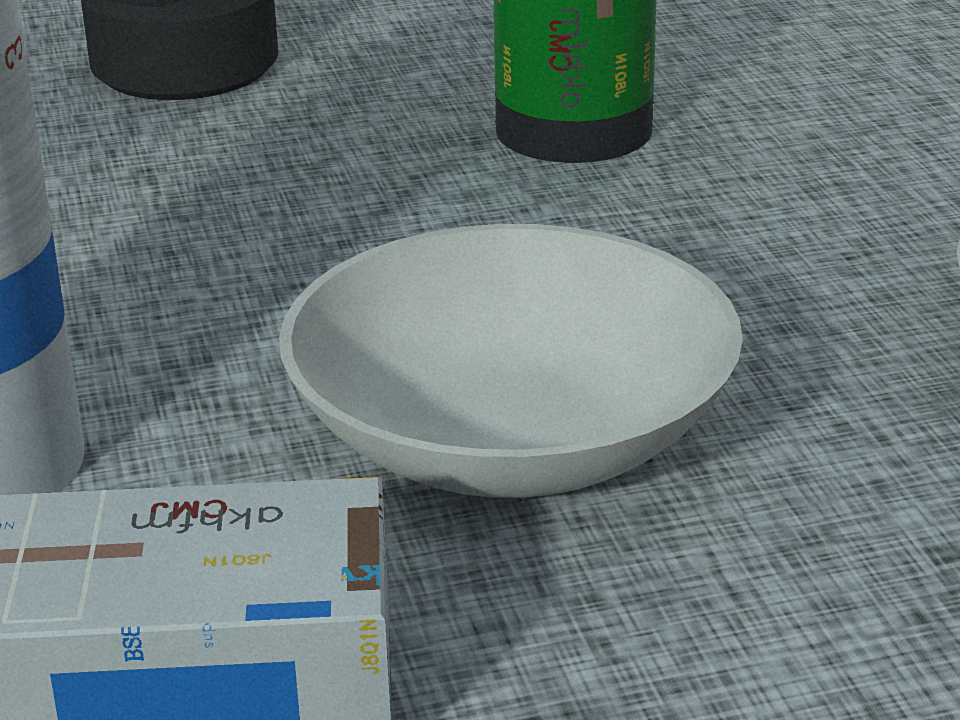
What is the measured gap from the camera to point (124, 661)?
0.378m

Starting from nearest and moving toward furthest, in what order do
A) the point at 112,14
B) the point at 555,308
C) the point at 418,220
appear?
the point at 555,308 → the point at 418,220 → the point at 112,14

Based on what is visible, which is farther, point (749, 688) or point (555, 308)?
point (555, 308)

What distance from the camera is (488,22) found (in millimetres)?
750

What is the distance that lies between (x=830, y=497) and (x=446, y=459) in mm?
100

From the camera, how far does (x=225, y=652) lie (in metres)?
0.378

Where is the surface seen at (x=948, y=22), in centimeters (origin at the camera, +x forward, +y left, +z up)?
(74.0, -18.0, 12.9)

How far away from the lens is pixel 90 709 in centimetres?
38.4

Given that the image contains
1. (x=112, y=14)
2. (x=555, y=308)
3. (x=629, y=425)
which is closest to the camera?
(x=629, y=425)

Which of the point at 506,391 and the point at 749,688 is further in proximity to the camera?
the point at 506,391

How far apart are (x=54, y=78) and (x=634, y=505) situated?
33.8cm

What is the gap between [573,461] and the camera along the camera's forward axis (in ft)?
1.439

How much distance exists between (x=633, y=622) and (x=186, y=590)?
0.345 ft

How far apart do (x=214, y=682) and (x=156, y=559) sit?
0.029 metres

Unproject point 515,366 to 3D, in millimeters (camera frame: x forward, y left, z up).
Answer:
(520, -10, -2)

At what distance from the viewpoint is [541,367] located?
520 millimetres

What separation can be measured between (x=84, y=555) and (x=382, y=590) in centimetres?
6.3

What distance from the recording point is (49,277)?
46.0 cm

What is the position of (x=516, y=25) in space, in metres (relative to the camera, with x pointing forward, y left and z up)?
(0.623, -0.012, 0.108)

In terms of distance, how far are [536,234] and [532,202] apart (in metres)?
0.086

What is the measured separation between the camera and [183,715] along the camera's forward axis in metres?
0.386

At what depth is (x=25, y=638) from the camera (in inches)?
14.72
